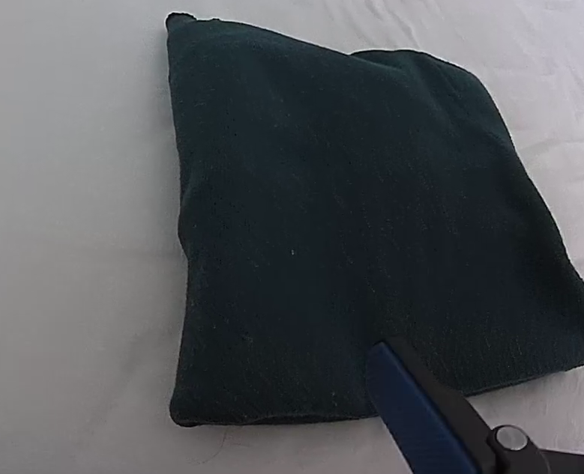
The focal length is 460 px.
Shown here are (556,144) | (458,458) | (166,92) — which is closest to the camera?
(458,458)

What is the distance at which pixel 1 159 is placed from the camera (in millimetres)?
246

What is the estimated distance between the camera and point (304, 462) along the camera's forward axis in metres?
0.19

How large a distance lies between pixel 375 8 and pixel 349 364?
1.282 ft

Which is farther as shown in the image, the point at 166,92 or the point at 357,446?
the point at 166,92

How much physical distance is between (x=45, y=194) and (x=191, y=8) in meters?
0.25

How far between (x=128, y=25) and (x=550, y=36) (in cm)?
54.4

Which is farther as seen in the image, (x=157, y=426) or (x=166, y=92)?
(x=166, y=92)

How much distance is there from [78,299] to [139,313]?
3.2cm

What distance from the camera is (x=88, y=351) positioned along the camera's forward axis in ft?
0.64

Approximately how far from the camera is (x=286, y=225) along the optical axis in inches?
9.64

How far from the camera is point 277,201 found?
0.25 m

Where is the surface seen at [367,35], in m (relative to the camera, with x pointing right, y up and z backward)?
(0.081, 0.188, -0.407)

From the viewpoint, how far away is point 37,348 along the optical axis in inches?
7.46

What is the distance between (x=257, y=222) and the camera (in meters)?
0.24

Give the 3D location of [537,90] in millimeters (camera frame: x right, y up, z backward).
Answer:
(271, 143, -422)

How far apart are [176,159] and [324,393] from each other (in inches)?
6.53

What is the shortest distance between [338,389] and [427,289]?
7.4 centimetres

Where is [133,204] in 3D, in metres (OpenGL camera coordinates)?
(-0.090, 0.019, -0.249)

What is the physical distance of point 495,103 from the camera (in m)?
0.39

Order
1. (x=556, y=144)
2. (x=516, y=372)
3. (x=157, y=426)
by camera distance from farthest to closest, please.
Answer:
1. (x=556, y=144)
2. (x=516, y=372)
3. (x=157, y=426)

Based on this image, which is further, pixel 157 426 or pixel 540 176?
pixel 540 176

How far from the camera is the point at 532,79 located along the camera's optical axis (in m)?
0.43
